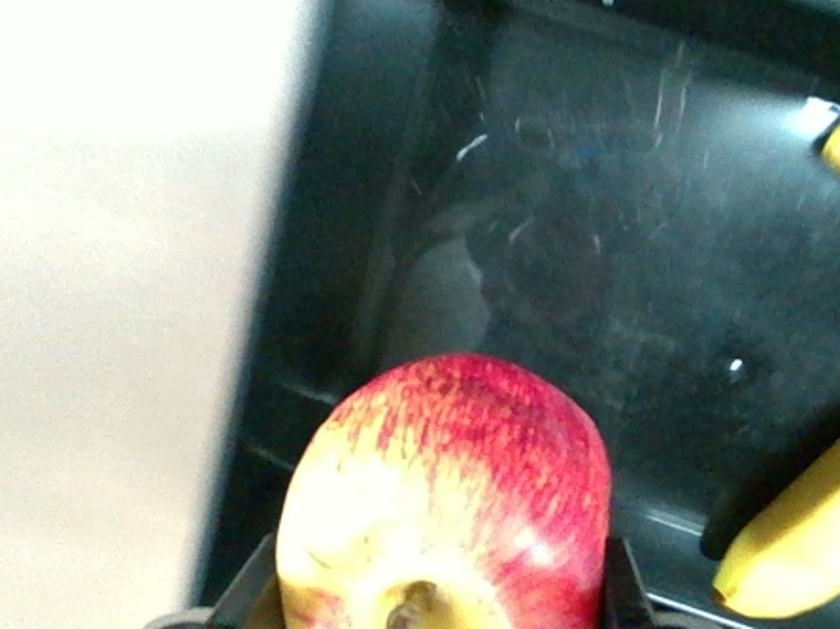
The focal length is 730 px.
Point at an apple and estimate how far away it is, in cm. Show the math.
Pixel: (440, 537)
Opposite edges: (278, 534), (603, 560)
Span in pixels = √((603 − 278)² + (560 − 534)²) = 326 px
Actual span ≈ 5.8 cm
Distance from the camera = focal length × actual span ÷ span in pixels = 730 × 5.8 ÷ 326 = 13.0 cm
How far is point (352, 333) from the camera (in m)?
0.302
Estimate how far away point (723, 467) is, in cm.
30.1
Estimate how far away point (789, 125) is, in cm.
26.5
